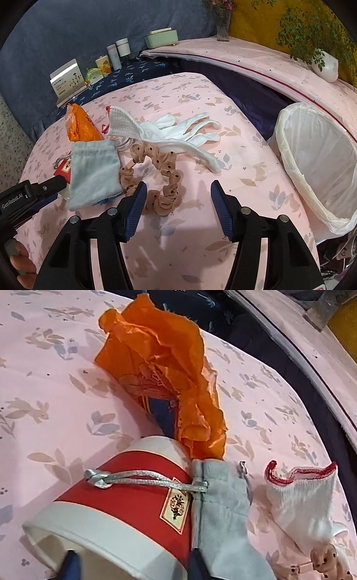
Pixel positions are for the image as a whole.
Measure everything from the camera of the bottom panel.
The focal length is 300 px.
Judging by depth only, is the crumpled orange wrapper at (166, 368) nearer to the viewer than the grey pouch at (224, 527)?
a. Yes
b. No
b. No
Am I right that the spot at pixel (67, 454) is closer to the camera than the spot at pixel (290, 514), or not?
a. No
b. Yes
b. Yes
Depth of the spot at pixel (285, 569) from the viewer?
a. 10.5cm
b. 17.3cm
b. 17.3cm
Could you estimate how far the spot at pixel (32, 494) is from the camera?
a. 1.9cm
b. 3.7cm
c. 7.3cm
d. 14.1cm
d. 14.1cm
